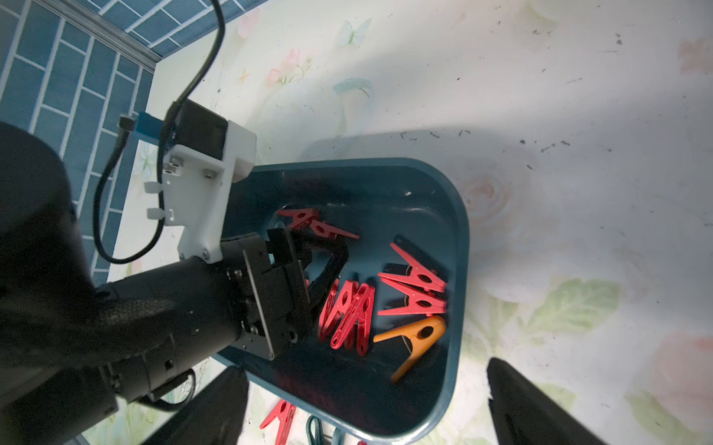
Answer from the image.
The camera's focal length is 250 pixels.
Picture this frame reflected across its horizontal center line. On which side of the red clothespin at 283,411, right or left, does the orange clothespin at 414,331 land?

Right.

If the red peg at 422,303 tows the red clothespin at 283,411 behind it, which way is the pair heading in the image, left or right?

Right.

Were the photo printed and hung upside down on a wall, which of the red peg at 422,303 or the red clothespin at 283,411 would be seen nearer the floor?

The red peg.

Scanning this photo from top to bottom, which do you reach first, the red peg at 422,303 or the red clothespin at 283,411?

The red peg.

